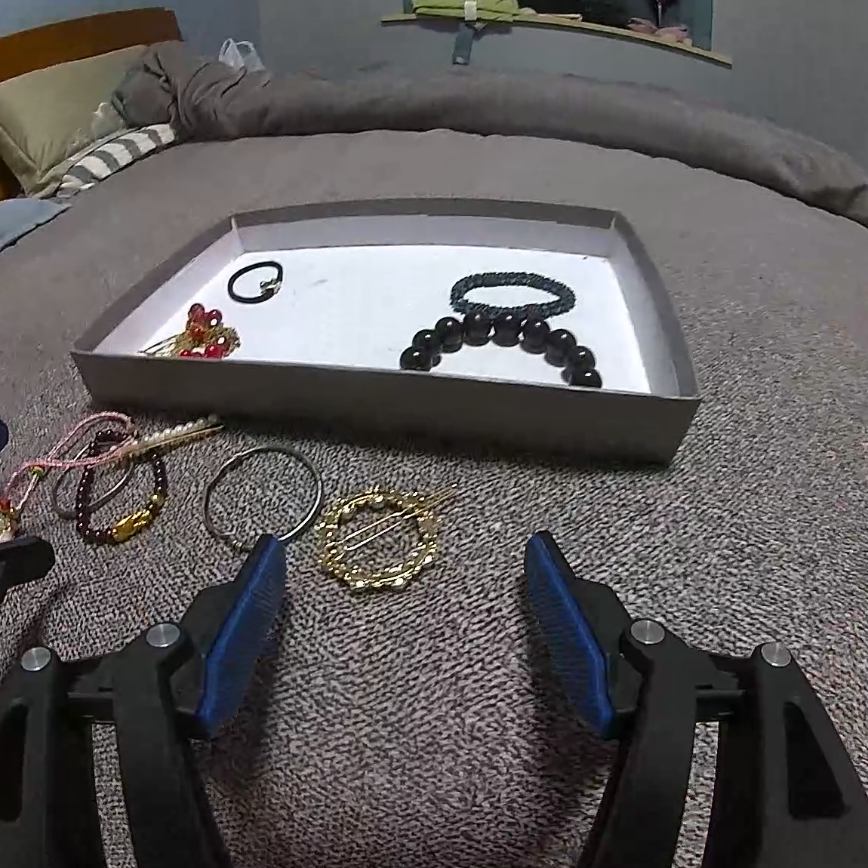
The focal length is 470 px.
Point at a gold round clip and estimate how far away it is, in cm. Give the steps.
Pixel: (380, 541)
Endpoints: (320, 542), (438, 540)
Size in pixels = sqrt((438 - 320)^2 + (542 - 540)^2) = 118 px
Real size ≈ 3.8 cm
Depth = focal length * real size / size in pixels = 470 * 3.8 / 118 = 15.1 cm
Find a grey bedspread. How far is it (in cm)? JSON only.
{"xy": [784, 462], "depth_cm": 14.8}
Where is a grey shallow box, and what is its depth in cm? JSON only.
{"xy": [377, 394], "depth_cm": 16.5}
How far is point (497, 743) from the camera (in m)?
0.096
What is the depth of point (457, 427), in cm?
16.7
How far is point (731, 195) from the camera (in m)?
0.443
